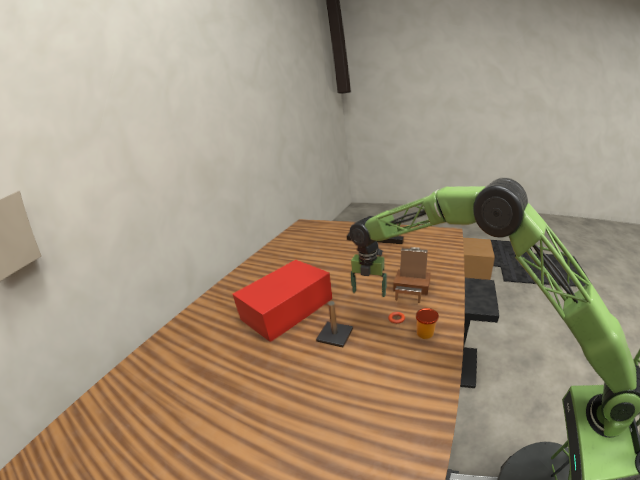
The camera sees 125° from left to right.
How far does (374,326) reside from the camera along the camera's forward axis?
1.09 m

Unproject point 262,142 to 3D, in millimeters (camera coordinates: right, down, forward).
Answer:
(-589, -999, 2843)

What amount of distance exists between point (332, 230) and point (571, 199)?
454.3 cm

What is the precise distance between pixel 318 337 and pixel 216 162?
182.1cm

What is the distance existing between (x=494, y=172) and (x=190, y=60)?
4535 mm

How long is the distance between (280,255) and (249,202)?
1174mm

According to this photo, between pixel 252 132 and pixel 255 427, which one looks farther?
pixel 252 132

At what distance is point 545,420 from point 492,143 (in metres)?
4.11

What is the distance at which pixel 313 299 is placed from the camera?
119.8cm

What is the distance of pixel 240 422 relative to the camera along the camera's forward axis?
736 mm

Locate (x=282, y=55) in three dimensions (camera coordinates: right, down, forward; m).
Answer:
(-0.442, -2.177, 2.959)

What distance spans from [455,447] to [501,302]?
4.962 ft

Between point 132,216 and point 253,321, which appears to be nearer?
point 253,321

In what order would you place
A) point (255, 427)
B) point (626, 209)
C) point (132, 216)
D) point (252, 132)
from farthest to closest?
point (626, 209), point (252, 132), point (132, 216), point (255, 427)

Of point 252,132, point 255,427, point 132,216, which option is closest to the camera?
point 255,427

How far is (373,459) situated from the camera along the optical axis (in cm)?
59.5

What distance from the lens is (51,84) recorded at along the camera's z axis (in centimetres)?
94.8

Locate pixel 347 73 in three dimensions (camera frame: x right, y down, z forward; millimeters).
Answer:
(435, -2632, 4096)

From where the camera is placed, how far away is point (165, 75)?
1.67 meters

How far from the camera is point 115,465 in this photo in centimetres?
53.8

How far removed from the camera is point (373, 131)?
473.9cm

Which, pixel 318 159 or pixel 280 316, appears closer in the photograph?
pixel 280 316

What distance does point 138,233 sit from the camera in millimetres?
1676
